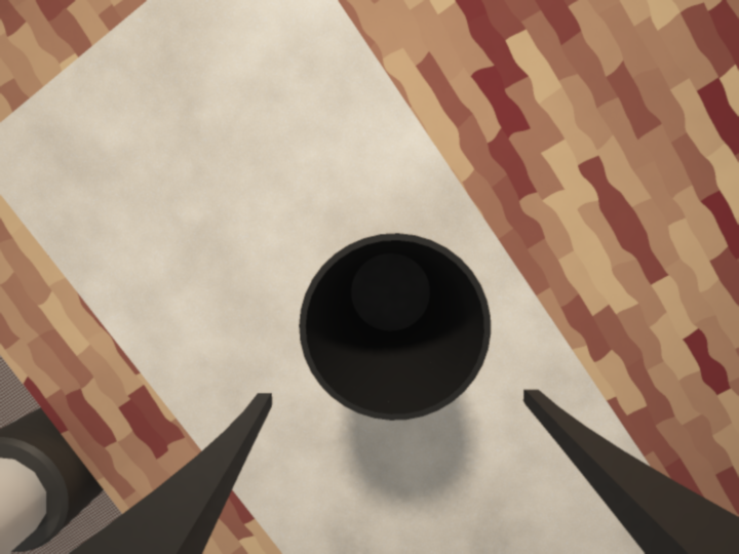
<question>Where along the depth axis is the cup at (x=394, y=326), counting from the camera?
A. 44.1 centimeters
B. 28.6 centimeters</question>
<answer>B.</answer>
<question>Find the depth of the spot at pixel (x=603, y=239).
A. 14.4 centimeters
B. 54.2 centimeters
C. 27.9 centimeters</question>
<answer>C.</answer>
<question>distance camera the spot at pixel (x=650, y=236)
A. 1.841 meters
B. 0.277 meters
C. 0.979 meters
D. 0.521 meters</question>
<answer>B.</answer>
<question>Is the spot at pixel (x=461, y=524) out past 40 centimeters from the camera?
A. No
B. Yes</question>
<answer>A.</answer>
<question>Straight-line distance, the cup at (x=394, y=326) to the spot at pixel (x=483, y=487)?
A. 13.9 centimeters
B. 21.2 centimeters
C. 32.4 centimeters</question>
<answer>A.</answer>
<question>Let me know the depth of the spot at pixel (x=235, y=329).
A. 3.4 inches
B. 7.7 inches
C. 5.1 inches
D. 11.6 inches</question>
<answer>D.</answer>
